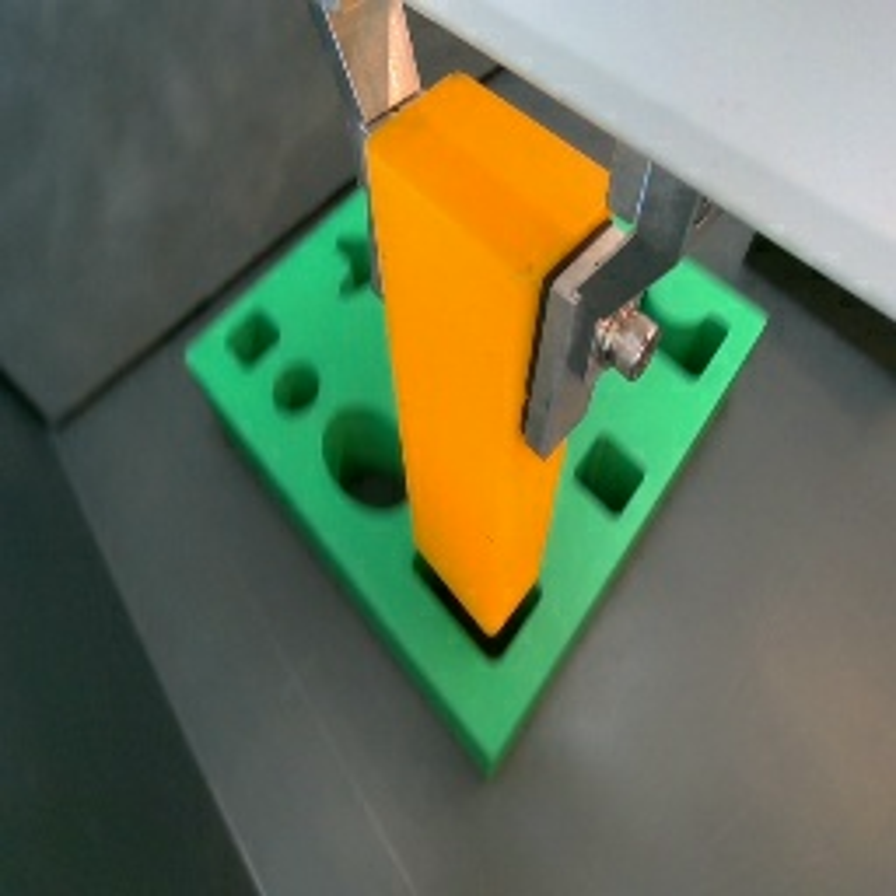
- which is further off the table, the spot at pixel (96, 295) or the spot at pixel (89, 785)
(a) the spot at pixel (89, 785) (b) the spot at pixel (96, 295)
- a
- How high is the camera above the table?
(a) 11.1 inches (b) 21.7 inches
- a
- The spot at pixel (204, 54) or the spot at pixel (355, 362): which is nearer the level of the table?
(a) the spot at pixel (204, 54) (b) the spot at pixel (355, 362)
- b
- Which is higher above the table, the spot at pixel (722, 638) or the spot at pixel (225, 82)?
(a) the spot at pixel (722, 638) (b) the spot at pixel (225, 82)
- b
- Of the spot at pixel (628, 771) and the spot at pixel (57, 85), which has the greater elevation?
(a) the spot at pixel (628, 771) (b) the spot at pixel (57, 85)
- b
